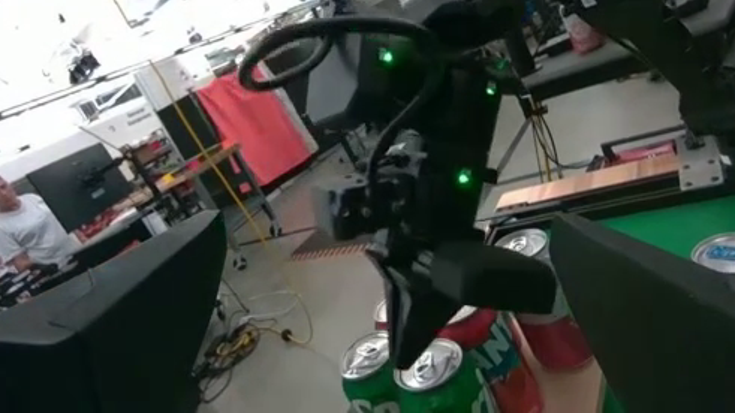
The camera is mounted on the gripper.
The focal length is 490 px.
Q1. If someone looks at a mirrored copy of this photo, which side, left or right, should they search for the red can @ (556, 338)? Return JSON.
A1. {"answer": "left"}

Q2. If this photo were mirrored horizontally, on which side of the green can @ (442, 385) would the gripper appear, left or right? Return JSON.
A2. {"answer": "right"}

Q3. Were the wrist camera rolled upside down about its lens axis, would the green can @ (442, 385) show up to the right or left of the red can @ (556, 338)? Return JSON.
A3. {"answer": "right"}

